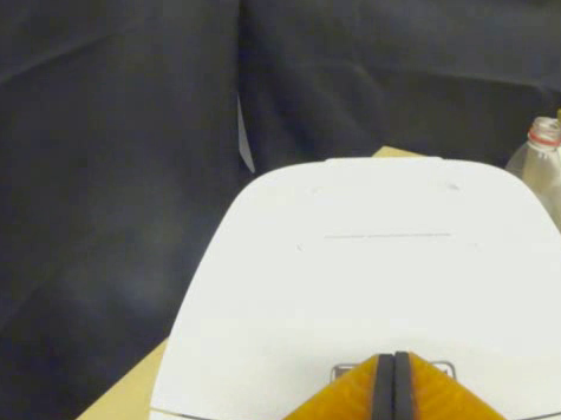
Judging by eye, the white rice cooker near (x=390, y=267) is 21 centimetres from the camera.
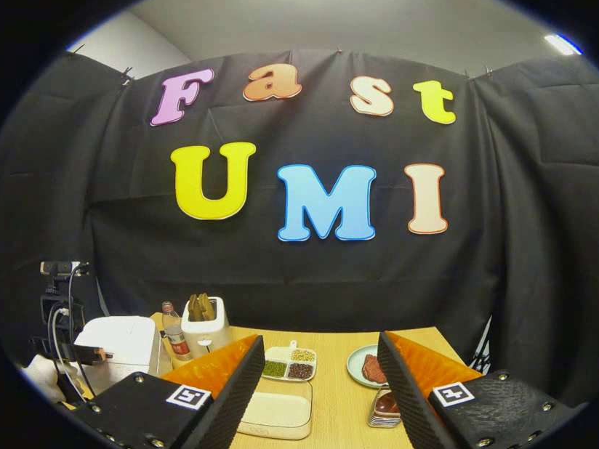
Judging by eye, the point at (x=324, y=73) is 80 centimetres from the camera.
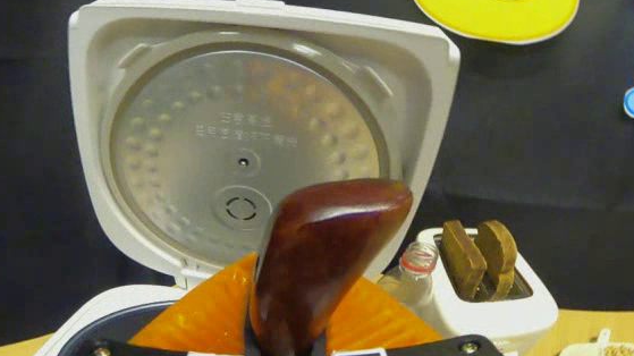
Judging by eye, the rice cooker near (x=258, y=127) is 21 centimetres from the camera.
